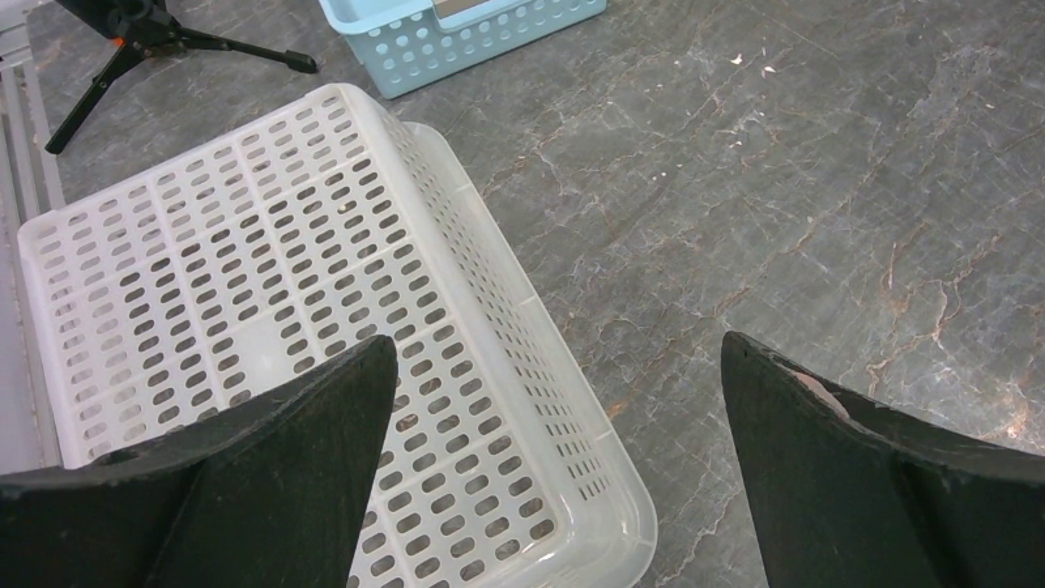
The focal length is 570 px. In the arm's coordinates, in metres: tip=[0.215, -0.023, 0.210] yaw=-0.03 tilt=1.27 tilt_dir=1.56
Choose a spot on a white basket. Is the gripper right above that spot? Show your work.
White basket: at (274, 248)
Spot straight below the gripper: (585, 433)
Gap right in the image ≈ -0.147 m
Gap up in the image ≈ 0.080 m
Image right, in the arm's axes = (cos(yaw), sin(yaw)) = (cos(-0.03), sin(-0.03)) = (1.000, -0.030)
Image up, in the arm's axes = (-sin(yaw), cos(yaw)) = (0.030, 1.000)
Move = gap right * image right + gap up * image up = -0.147 * (1.000, -0.030) + 0.080 * (0.030, 1.000) = (-0.145, 0.084) m
Goal = tip + move = (0.215, -0.023) + (-0.145, 0.084) = (0.070, 0.061) m
Distance to move = sqrt((-0.145)^2 + 0.084^2) = 0.168 m
Lined up (within 0.02 m)? 0.168 >= 0.02, so no
